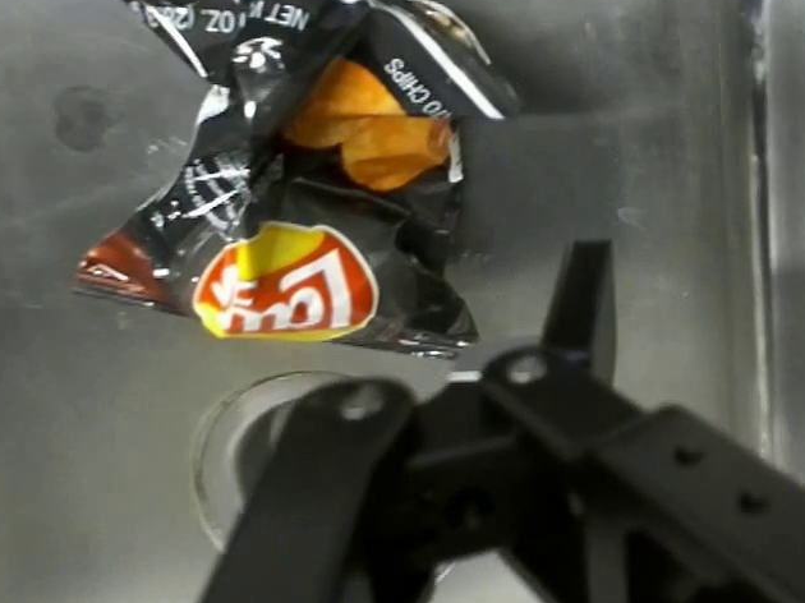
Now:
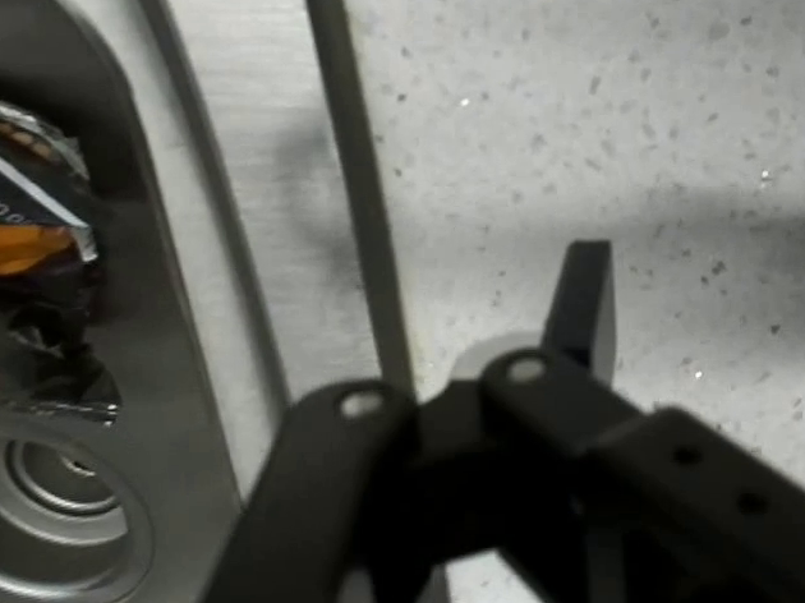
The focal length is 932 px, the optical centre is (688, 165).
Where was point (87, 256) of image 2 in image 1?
[454, 176]
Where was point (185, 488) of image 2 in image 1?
hidden
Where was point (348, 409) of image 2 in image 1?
on the gripper
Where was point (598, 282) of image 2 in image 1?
on the gripper
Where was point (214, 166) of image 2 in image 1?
out of view
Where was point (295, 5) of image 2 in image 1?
out of view
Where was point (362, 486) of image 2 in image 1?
on the gripper
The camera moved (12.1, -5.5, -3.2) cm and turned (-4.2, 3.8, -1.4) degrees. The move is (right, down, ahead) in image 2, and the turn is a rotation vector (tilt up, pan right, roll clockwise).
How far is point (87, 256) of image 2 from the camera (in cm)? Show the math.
Same point in image 1: (454, 176)
Lens distortion: small
Without the rotation = (454, 176) rotated by (4.2, -3.8, 1.4) degrees = (387, 101)
Parallax in x = 387 - 87 = 300 px
Pixels from centre = 387 - 688 = -301 px
Depth = (focal length * move right - pixels from centre * move ahead) / parallax = (932 * 12.1 - (-301) * (-3.2)) / 300 = (11277.2 - 963.2) / 300 = 10314 / 300 = 34.4 cm
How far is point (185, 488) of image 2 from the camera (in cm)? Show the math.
Same point in image 1: hidden, so can't triangulate
Depth: about 40.1 cm
